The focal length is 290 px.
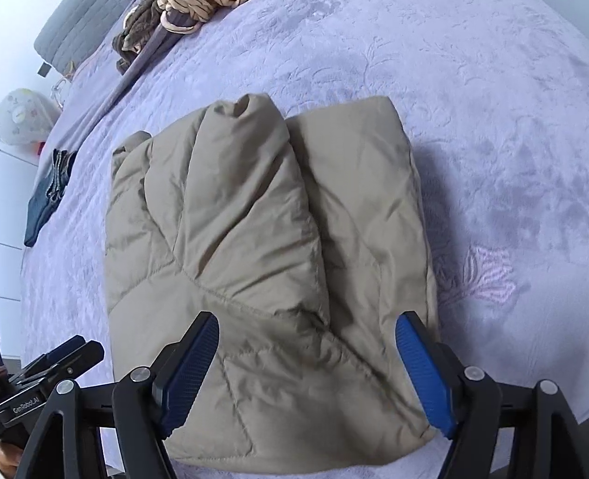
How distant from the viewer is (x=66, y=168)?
0.695 metres

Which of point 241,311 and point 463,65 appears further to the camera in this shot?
point 463,65

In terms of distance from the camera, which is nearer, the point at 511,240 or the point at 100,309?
the point at 511,240

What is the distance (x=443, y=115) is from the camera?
0.227 metres

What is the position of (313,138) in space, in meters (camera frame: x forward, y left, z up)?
(0.188, -0.013, 0.070)

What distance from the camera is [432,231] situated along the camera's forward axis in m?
0.207

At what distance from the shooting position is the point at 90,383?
395mm

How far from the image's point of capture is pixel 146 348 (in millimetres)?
162

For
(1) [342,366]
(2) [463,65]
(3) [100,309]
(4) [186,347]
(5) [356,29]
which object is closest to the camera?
(4) [186,347]

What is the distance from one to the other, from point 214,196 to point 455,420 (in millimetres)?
157

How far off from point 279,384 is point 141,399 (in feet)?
0.281

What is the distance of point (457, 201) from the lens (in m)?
0.204

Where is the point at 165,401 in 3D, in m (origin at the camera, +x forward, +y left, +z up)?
(0.063, 0.036, -0.044)

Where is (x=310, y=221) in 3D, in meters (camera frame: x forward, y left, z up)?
(0.160, -0.009, 0.010)

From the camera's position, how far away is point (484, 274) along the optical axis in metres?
0.180

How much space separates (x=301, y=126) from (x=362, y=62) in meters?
0.171

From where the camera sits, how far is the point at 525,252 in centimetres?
16.8

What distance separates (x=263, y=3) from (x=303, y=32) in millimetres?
199

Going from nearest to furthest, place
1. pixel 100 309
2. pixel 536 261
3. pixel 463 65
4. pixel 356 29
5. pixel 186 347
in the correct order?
1. pixel 186 347
2. pixel 536 261
3. pixel 463 65
4. pixel 356 29
5. pixel 100 309

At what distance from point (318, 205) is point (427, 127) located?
0.480 feet

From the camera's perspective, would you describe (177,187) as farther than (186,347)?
Yes

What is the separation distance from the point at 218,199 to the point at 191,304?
6.3cm

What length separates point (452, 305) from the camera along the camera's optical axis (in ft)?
0.611
